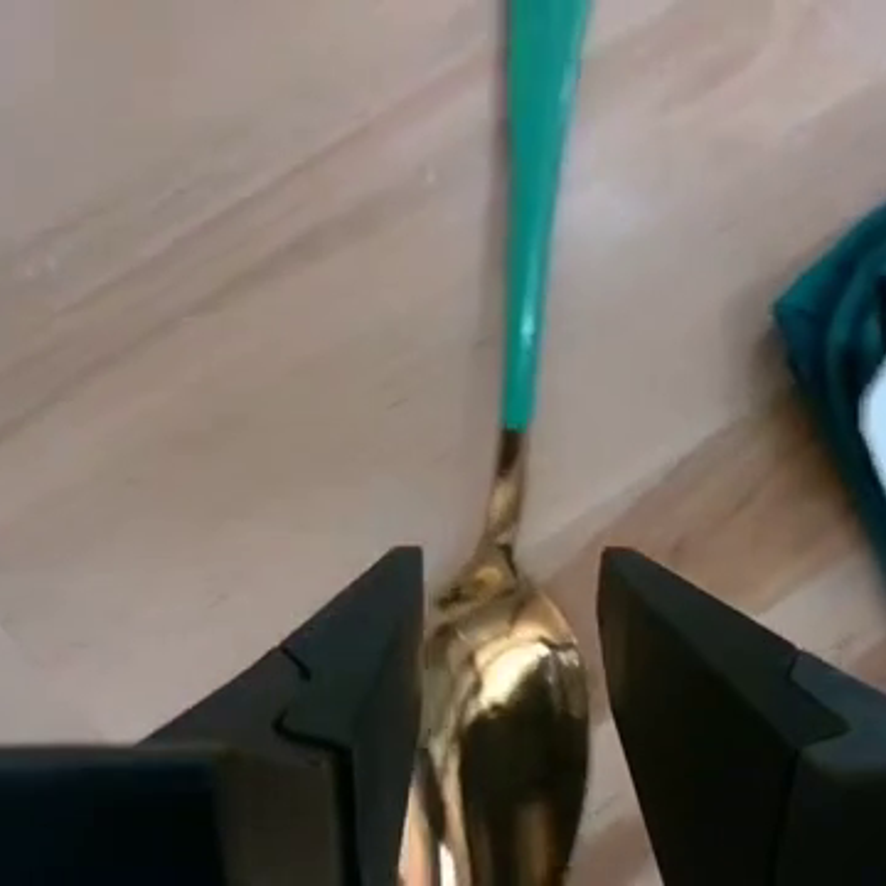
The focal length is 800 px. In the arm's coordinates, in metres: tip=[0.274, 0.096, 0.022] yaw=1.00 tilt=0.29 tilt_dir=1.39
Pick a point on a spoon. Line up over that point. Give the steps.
Spoon: at (505, 702)
Where the gripper would land: (456, 509)
Gap right in the picture ≈ 0.003 m
Gap up in the picture ≈ -0.028 m
Picture right, in the arm's axes = (cos(yaw), sin(yaw)) = (cos(1.00), sin(1.00)) = (0.540, 0.841)
Picture up, in the arm's axes = (-sin(yaw), cos(yaw)) = (-0.841, 0.540)
Move = gap right × picture right + gap up × picture up = 0.003 × (0.540, 0.841) + (-0.028) × (-0.841, 0.540) = (0.025, -0.013) m
Target = tip + move = (0.274, 0.096) + (0.025, -0.013) = (0.299, 0.083) m
Distance to move = √(0.025² + (-0.013)²) = 0.028 m
Lined up to begin with (within 0.02 m)? 0.028 ≥ 0.02, so no
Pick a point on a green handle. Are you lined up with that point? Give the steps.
Green handle: at (532, 99)
Where the gripper would land: (456, 509)
Gap right in the picture ≈ 0.011 m
Gap up in the picture ≈ 0.069 m
Picture right, in the arm's axes = (cos(yaw), sin(yaw)) = (cos(1.00), sin(1.00)) = (0.540, 0.841)
Picture up, in the arm's axes = (-sin(yaw), cos(yaw)) = (-0.841, 0.540)
Move = gap right × picture right + gap up × picture up = 0.011 × (0.540, 0.841) + 0.069 × (-0.841, 0.540) = (-0.052, 0.047) m
Target = tip + move = (0.274, 0.096) + (-0.052, 0.047) = (0.222, 0.143) m
Distance to move = √((-0.052)² + 0.047²) = 0.070 m
Lined up (within 0.02 m)? 0.070 ≥ 0.02, so no
